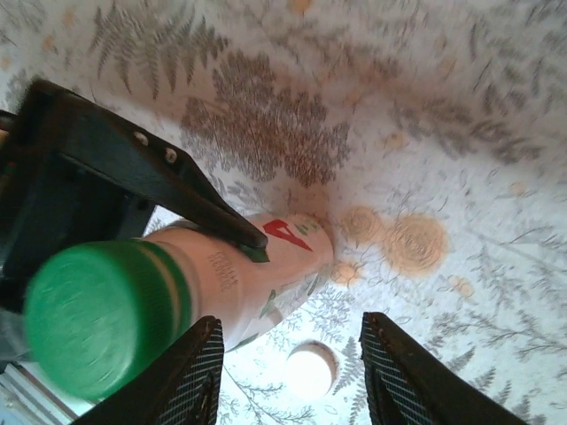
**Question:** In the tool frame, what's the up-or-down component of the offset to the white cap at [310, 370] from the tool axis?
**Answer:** down 16.1 centimeters

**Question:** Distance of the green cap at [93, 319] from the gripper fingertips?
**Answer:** around 5.1 centimeters

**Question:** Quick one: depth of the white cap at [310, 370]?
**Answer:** around 27.3 centimeters

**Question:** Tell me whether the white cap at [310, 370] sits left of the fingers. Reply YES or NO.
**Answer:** NO

